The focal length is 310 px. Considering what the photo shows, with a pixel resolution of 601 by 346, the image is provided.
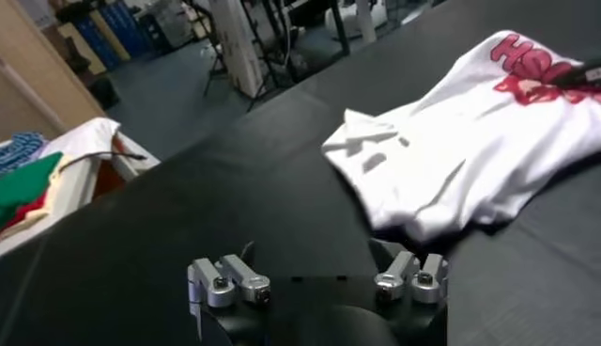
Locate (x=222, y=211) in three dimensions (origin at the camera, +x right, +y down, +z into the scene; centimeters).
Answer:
(-10.5, 4.9, 41.0)

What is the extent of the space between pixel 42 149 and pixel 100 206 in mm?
581

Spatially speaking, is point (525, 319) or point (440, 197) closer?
point (525, 319)

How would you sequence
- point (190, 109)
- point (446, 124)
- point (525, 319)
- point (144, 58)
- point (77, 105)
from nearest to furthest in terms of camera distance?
point (525, 319)
point (446, 124)
point (77, 105)
point (190, 109)
point (144, 58)

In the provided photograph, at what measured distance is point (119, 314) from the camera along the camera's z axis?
13.55 inches

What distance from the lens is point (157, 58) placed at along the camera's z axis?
565.6cm

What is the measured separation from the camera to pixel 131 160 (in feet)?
3.621

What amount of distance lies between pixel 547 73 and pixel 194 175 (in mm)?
483

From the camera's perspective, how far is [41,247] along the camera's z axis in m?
0.510

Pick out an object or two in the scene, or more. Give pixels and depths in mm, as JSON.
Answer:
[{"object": "shirt", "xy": [470, 141], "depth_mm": 299}]

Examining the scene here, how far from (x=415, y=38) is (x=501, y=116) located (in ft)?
1.056

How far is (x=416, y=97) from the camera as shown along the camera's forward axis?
1.436 feet

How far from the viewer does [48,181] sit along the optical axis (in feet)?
2.218

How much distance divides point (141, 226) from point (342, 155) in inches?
12.25

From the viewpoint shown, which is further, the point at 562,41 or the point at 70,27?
the point at 70,27

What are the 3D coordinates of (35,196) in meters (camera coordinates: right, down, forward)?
(-0.539, 0.047, 0.620)

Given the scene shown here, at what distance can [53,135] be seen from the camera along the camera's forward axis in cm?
173.8

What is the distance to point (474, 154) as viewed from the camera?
278mm
